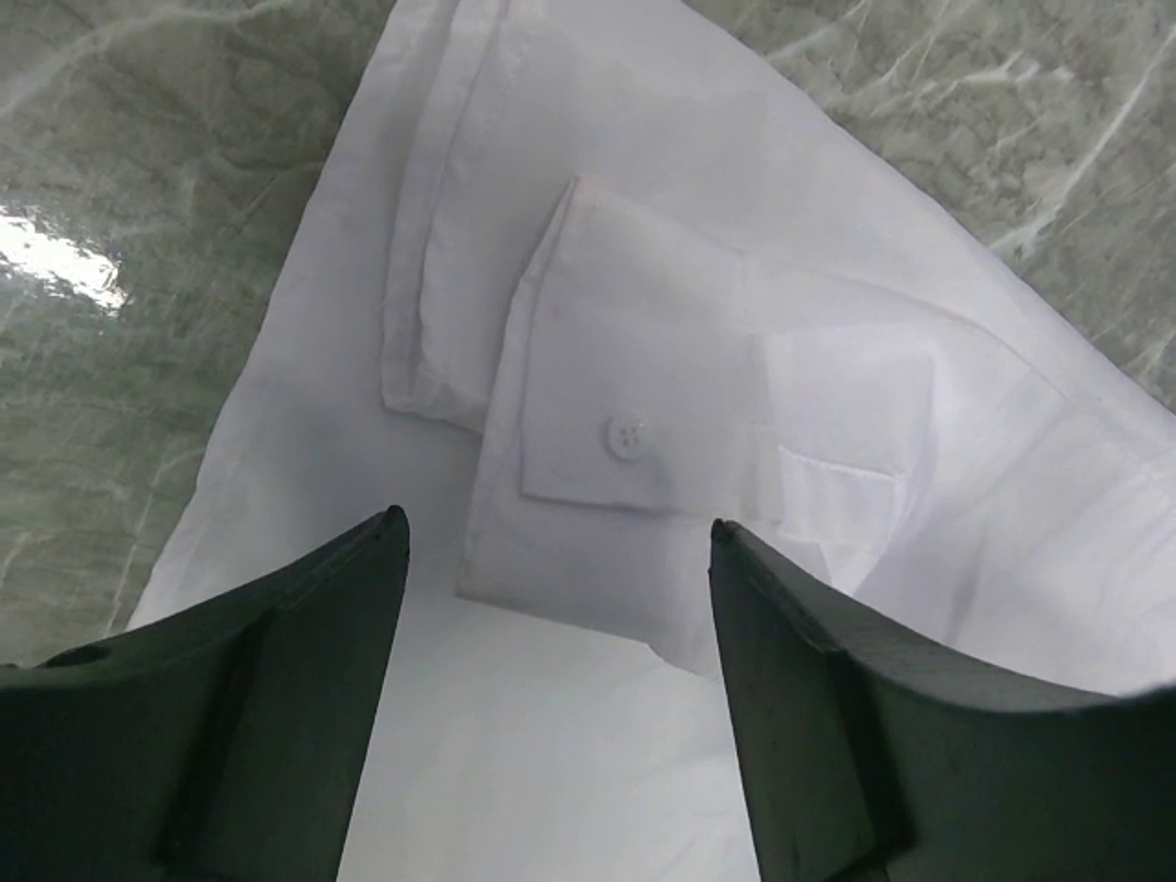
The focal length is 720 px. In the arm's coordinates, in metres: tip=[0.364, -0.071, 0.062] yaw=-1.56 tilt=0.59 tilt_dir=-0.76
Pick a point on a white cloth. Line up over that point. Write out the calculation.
White cloth: pixel (541, 752)
Spot straight below the gripper: (528, 492)
Gap right in the picture ≈ 0.014 m
Gap up in the picture ≈ -0.132 m
Picture right, in the arm's axes = (cos(yaw), sin(yaw)) = (cos(-1.56), sin(-1.56)) = (0.011, -1.000)
Picture up, in the arm's axes = (-sin(yaw), cos(yaw)) = (1.000, 0.011)
Move = gap right × picture right + gap up × picture up = 0.014 × (0.011, -1.000) + (-0.132) × (1.000, 0.011) = (-0.132, -0.015) m
Target = tip + move = (0.364, -0.071) + (-0.132, -0.015) = (0.232, -0.086) m
Distance to move = √((-0.132)² + (-0.015)²) = 0.133 m
Lined up already (within 0.02 m)? 0.133 ≥ 0.02, so no
